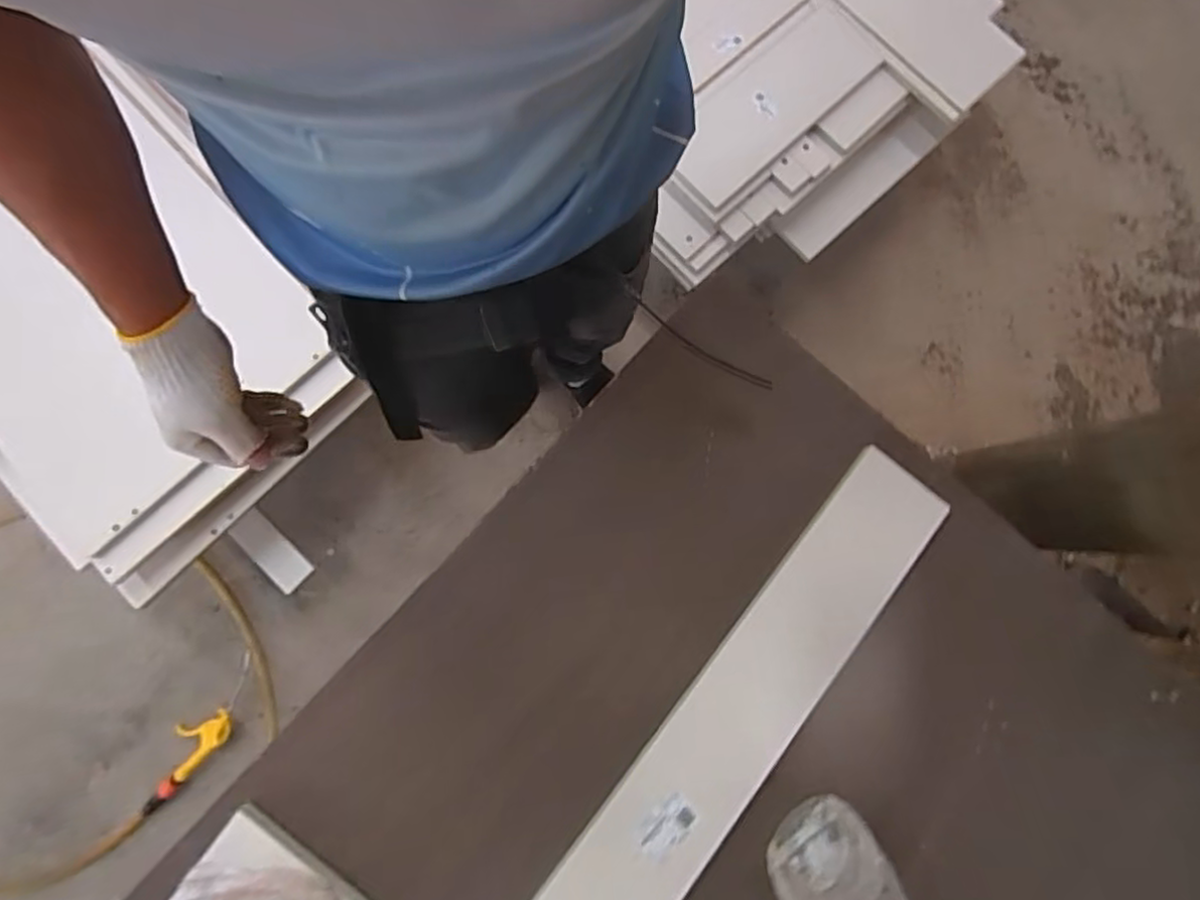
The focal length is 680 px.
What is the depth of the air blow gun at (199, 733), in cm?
119.0
